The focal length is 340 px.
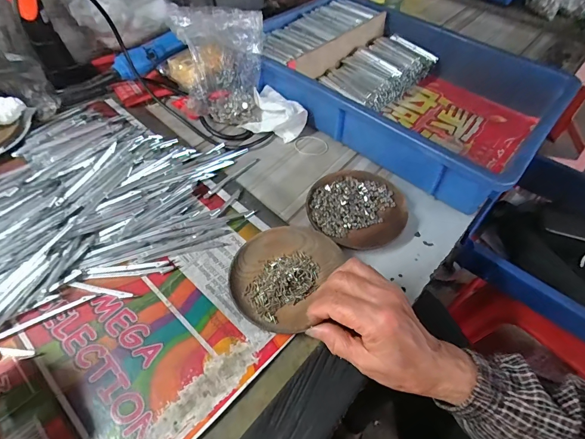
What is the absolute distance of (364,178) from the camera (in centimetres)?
42.5

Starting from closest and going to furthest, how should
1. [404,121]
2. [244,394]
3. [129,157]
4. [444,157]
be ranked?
1. [244,394]
2. [444,157]
3. [129,157]
4. [404,121]

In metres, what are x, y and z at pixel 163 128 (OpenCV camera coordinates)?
(-0.183, -0.129, 0.496)

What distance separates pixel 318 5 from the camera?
1.969 ft

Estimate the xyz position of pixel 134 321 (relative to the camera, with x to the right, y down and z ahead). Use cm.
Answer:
(-14.7, 9.5, 32.1)

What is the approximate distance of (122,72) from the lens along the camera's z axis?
490 mm

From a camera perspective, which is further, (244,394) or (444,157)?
(444,157)

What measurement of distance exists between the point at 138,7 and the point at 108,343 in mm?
480

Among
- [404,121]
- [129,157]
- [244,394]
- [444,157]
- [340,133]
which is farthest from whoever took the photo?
[404,121]

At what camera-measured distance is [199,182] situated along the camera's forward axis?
0.423m

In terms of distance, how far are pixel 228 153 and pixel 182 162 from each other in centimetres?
6.2

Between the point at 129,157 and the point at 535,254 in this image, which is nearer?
the point at 129,157

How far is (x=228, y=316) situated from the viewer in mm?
323

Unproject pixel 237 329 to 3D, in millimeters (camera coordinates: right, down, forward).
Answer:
(-51, 103, 315)

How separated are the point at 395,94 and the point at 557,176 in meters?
0.354

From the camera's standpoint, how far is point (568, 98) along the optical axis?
44.5 cm

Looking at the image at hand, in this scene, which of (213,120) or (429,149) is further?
(213,120)

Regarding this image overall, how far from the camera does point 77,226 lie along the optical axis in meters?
0.364

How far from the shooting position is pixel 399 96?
21.95 inches

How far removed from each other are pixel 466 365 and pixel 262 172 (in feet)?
1.042

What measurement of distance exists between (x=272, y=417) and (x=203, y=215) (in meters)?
0.221

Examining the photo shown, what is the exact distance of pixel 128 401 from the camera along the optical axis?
0.278 meters

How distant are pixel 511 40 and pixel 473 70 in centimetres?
26.8
